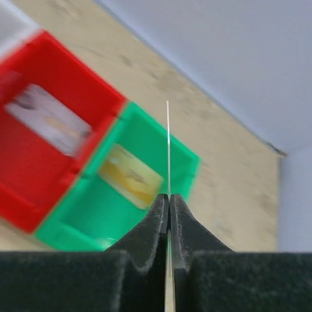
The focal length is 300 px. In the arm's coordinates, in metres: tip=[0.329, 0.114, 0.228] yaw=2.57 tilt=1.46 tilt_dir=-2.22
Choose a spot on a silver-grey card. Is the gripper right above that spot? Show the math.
Silver-grey card: pixel (48, 119)
Spot straight below the gripper: (47, 271)
Error right in the image ≈ -0.038 m
Error up in the image ≈ 0.173 m
Image right, in the arm's axes = (cos(yaw), sin(yaw)) = (cos(2.57), sin(2.57)) = (-0.841, 0.541)
Image up, in the arm's axes = (-sin(yaw), cos(yaw)) = (-0.541, -0.841)
Move = error right · image right + error up · image up = -0.038 · (-0.841, 0.541) + 0.173 · (-0.541, -0.841) = (-0.062, -0.166) m
New position = tip + move = (0.329, 0.114) + (-0.062, -0.166) = (0.267, -0.052) m
Length of the move = √((-0.062)² + (-0.166)²) = 0.177 m
Lined up (within 0.02 m)? 0.177 ≥ 0.02, so no
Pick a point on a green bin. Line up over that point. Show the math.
Green bin: pixel (82, 218)
Spot straight below the gripper: (47, 271)
Error right in the image ≈ 0.027 m
Error up in the image ≈ 0.063 m
Image right, in the arm's axes = (cos(yaw), sin(yaw)) = (cos(2.57), sin(2.57)) = (-0.841, 0.541)
Image up, in the arm's axes = (-sin(yaw), cos(yaw)) = (-0.541, -0.841)
Move = error right · image right + error up · image up = 0.027 · (-0.841, 0.541) + 0.063 · (-0.541, -0.841) = (-0.057, -0.038) m
New position = tip + move = (0.329, 0.114) + (-0.057, -0.038) = (0.272, 0.076) m
Length of the move = √((-0.057)² + (-0.038)²) = 0.069 m
Lined up before moving (within 0.02 m)? 0.069 ≥ 0.02, so no
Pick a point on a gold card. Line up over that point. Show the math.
Gold card: pixel (130, 176)
Spot straight below the gripper: (47, 271)
Error right in the image ≈ 0.080 m
Error up in the image ≈ 0.132 m
Image right, in the arm's axes = (cos(yaw), sin(yaw)) = (cos(2.57), sin(2.57)) = (-0.841, 0.541)
Image up, in the arm's axes = (-sin(yaw), cos(yaw)) = (-0.541, -0.841)
Move = error right · image right + error up · image up = 0.080 · (-0.841, 0.541) + 0.132 · (-0.541, -0.841) = (-0.139, -0.068) m
New position = tip + move = (0.329, 0.114) + (-0.139, -0.068) = (0.190, 0.046) m
Length of the move = √((-0.139)² + (-0.068)²) = 0.155 m
Lined up before moving (within 0.02 m)? 0.155 ≥ 0.02, so no
